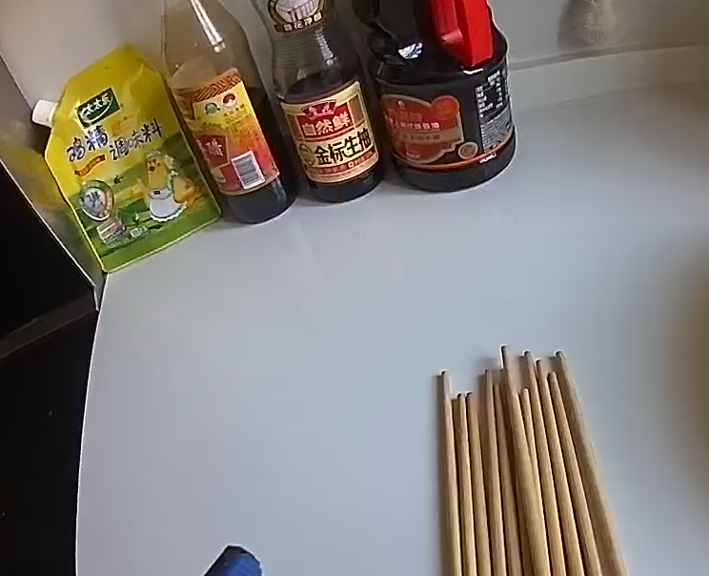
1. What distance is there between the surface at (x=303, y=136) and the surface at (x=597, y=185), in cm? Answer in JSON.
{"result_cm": 22.2}
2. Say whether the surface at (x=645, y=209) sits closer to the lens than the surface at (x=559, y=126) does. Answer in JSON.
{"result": true}
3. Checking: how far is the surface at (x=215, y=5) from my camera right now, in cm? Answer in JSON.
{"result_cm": 37.6}
